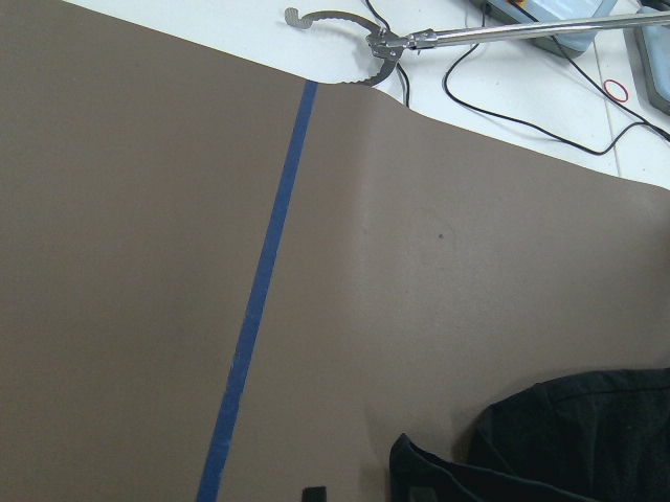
Give me the depth of pixel (238, 453). No need to be exact.
around 260 mm

Can you tell if pixel (532, 396) is more than 700 mm away from the camera? Yes or no?
no

what depth is pixel (450, 474) at
No need to be exact.
around 255 mm

